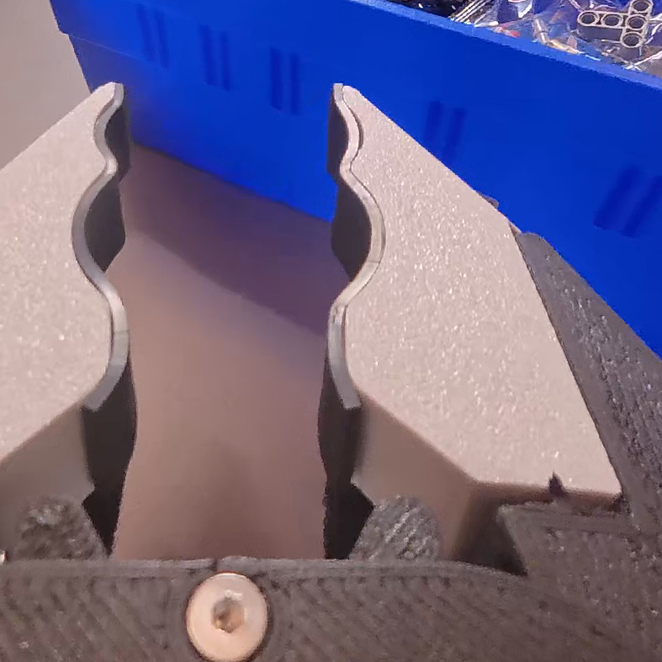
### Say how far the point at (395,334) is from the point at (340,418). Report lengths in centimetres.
Straight line: 1.2 cm.

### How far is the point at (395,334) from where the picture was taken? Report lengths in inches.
3.3 in or so.

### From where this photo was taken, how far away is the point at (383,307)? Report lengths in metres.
0.086 m or so.

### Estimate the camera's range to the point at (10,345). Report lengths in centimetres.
About 7.5 cm.

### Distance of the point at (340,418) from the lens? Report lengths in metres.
The point at (340,418) sits about 0.079 m away.

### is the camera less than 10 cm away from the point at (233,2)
no

